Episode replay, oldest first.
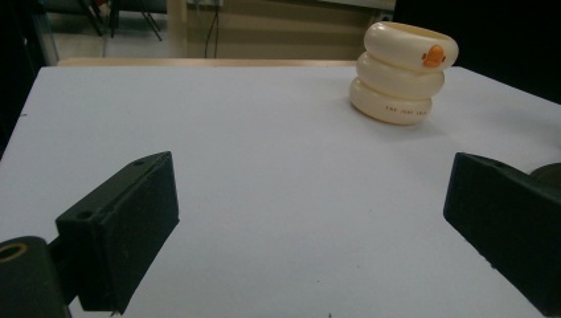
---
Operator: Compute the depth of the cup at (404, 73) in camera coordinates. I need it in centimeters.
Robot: 30.8
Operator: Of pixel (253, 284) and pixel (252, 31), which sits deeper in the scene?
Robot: pixel (252, 31)
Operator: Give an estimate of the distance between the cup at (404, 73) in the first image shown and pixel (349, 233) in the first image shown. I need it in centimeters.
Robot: 20.2
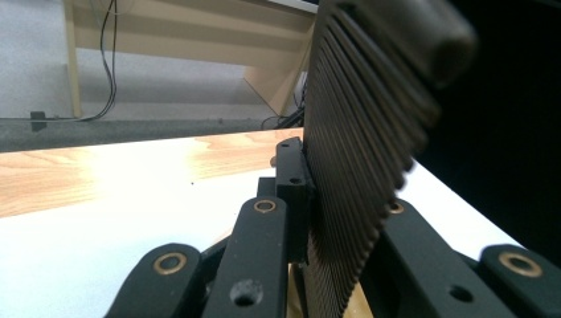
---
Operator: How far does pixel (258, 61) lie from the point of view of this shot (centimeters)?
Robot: 166.2
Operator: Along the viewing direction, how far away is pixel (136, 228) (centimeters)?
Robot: 24.3
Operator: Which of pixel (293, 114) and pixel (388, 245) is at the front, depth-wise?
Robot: pixel (388, 245)
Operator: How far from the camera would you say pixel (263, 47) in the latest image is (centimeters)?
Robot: 161.5
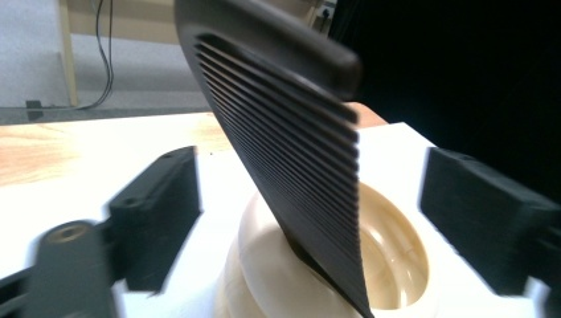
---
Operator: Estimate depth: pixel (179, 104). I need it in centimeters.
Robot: 159.4
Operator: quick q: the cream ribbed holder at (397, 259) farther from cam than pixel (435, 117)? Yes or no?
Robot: No.
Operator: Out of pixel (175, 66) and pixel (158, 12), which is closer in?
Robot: pixel (158, 12)
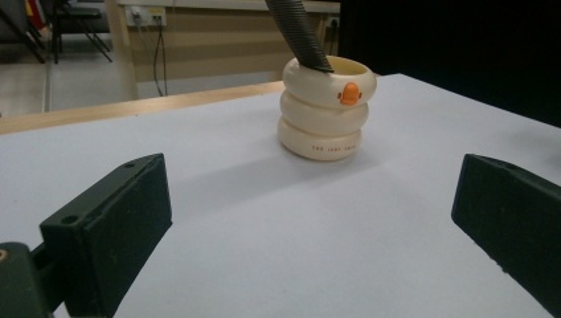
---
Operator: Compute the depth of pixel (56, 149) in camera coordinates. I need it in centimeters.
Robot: 30.9
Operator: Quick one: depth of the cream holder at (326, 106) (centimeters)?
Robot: 29.2
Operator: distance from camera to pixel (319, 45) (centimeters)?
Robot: 26.3
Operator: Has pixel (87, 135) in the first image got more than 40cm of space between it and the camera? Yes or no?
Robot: No.
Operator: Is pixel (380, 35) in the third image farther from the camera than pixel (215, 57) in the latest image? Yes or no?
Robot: No.
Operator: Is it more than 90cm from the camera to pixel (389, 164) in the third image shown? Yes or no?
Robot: No.
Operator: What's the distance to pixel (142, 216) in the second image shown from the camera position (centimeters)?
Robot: 25.4
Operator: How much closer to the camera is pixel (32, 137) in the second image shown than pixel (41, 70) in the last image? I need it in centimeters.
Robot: 128.1
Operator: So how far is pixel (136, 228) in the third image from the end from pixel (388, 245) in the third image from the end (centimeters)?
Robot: 23.6
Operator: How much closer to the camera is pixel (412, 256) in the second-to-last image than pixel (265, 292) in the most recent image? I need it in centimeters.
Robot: 4.7
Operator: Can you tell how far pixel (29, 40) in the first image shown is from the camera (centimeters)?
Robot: 111.8
